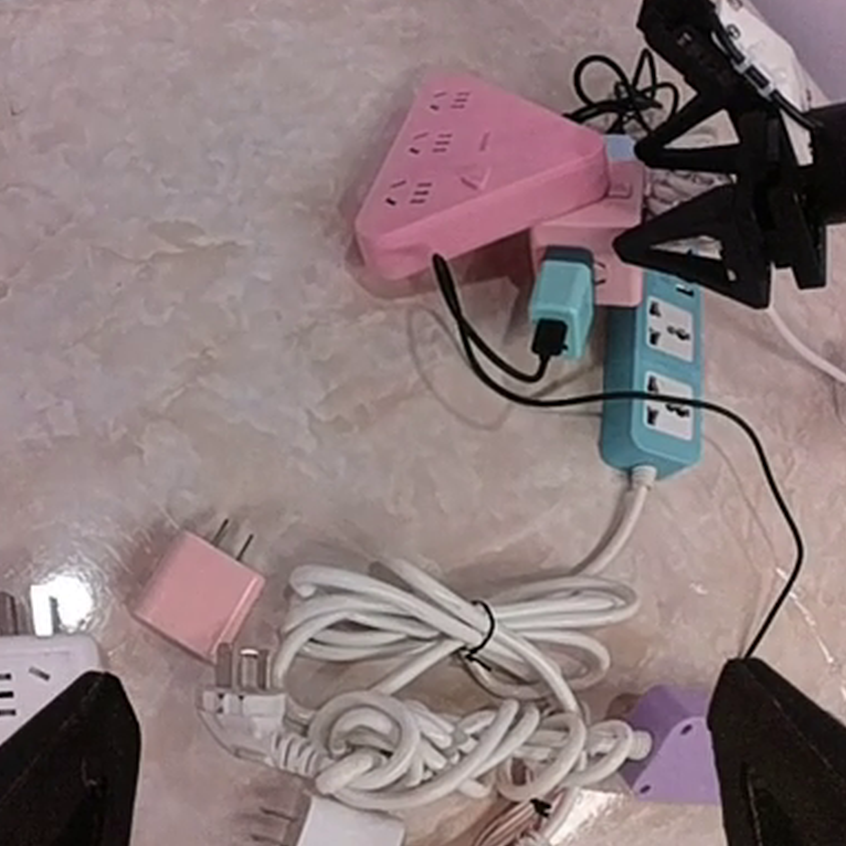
A grasp on the pink socket block at (484, 164) requires a jaw opening of about 11.3 centimetres.
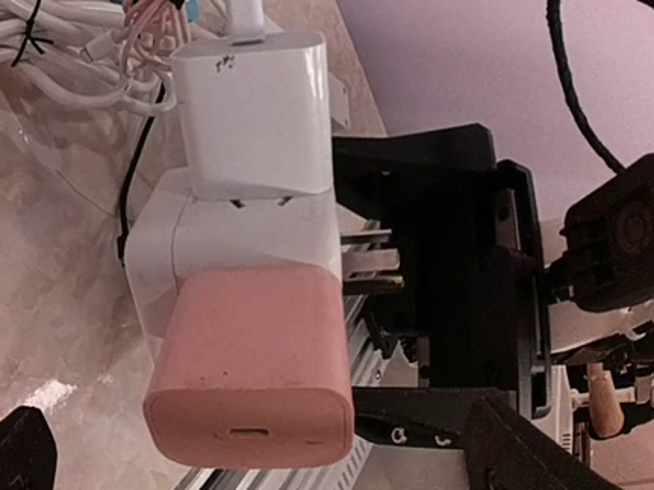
A grasp on the pink block at (250, 392) requires a jaw opening of about 3.9 centimetres.
